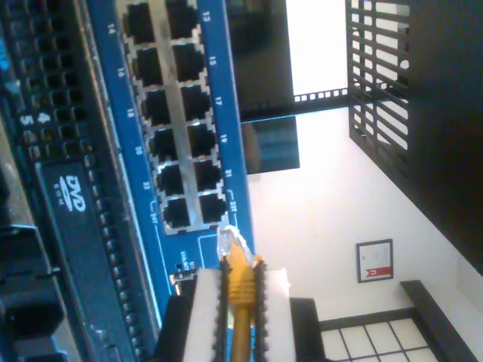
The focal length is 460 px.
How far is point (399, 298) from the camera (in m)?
3.924
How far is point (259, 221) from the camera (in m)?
3.339
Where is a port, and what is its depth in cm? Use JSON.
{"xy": [208, 173], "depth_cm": 17.7}
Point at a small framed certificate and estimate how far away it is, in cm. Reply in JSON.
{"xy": [374, 254], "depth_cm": 382.4}
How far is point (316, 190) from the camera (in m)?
3.228
